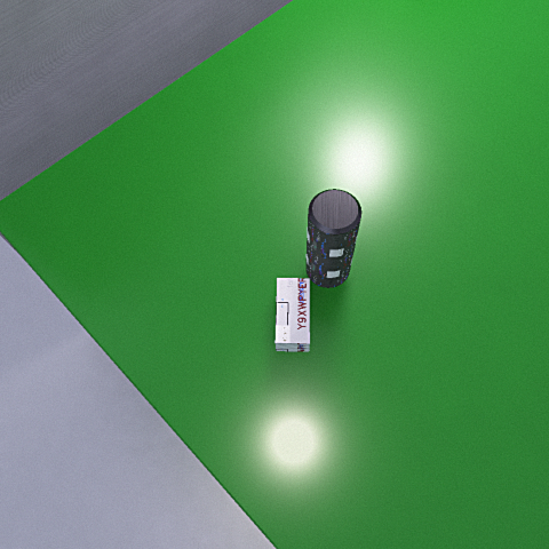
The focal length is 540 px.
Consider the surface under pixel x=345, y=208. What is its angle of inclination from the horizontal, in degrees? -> 0
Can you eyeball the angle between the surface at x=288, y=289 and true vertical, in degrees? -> 90
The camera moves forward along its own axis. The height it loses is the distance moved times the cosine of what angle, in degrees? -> 26
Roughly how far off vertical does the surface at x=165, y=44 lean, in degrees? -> 0
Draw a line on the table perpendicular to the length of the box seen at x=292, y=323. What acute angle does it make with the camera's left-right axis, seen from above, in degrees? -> 5
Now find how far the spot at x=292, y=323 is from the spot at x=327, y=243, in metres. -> 0.10
